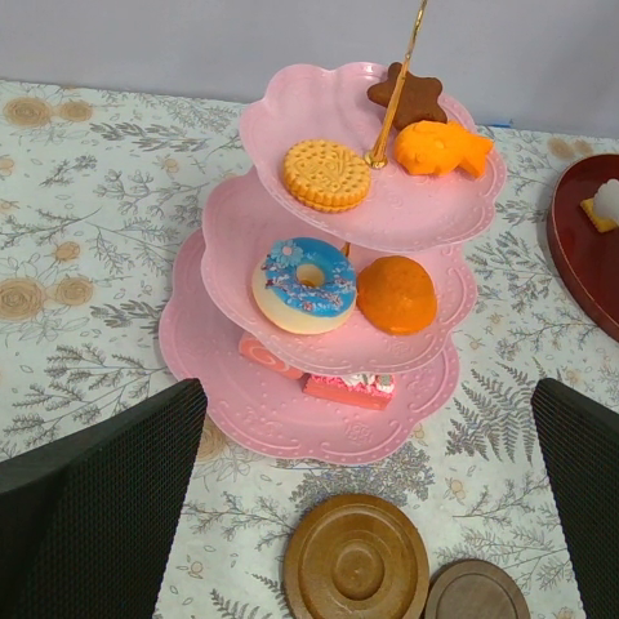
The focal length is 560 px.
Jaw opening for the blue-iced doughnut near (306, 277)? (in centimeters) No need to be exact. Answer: That'd be about 7 centimeters.
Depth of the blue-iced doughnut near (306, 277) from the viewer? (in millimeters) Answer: Roughly 362 millimeters from the viewpoint.
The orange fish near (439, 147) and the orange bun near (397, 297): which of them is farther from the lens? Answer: The orange bun sits farther back.
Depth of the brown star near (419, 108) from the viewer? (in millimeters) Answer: Estimated at 340 millimeters.
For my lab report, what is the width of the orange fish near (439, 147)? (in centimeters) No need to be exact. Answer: Maybe 3 centimeters.
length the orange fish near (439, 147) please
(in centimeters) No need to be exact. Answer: That's around 6 centimeters.
